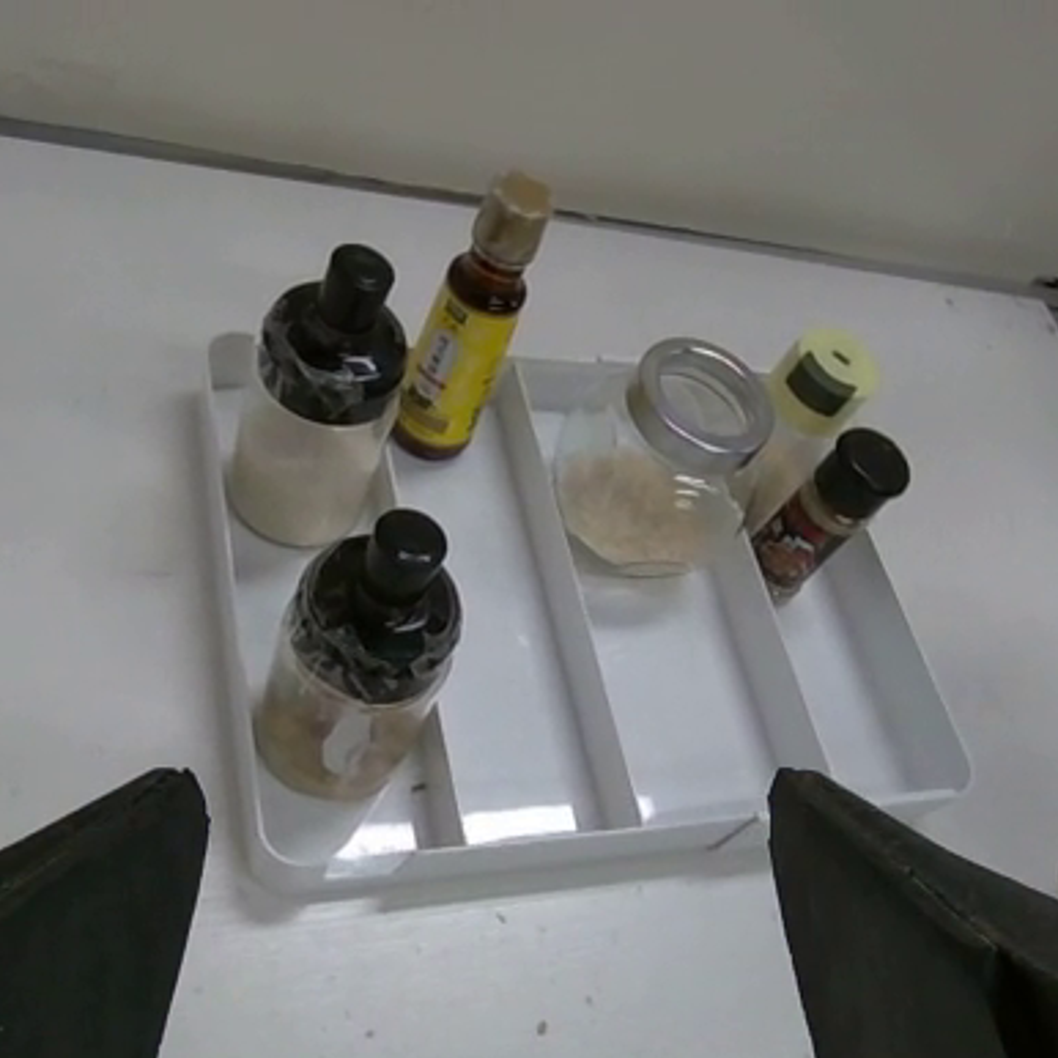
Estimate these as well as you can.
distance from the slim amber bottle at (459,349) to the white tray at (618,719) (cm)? approx. 18.7 cm
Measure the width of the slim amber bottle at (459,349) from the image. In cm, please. approx. 3.5 cm
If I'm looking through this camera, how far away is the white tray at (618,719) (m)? approx. 0.512 m
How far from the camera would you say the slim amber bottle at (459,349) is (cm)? approx. 48.9 cm
